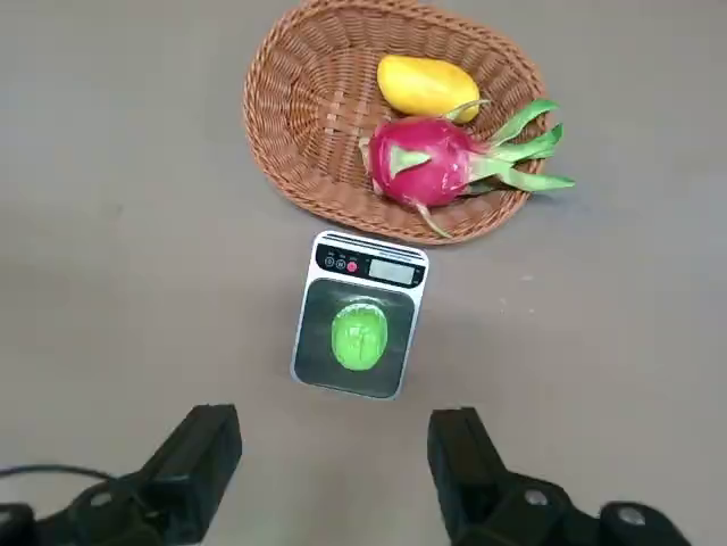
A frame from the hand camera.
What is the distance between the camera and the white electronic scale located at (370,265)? Maybe 55.6 cm.
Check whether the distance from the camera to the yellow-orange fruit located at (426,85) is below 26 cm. no
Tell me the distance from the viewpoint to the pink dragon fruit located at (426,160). It's roughly 43.3 cm from the lens.
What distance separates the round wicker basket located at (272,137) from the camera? 52.0 cm from the camera.
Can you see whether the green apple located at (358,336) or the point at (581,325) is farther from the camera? The point at (581,325), it's more distant.
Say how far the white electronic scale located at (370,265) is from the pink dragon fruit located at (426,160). Around 16.7 cm, point to point.
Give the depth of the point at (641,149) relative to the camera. About 54.1 cm.
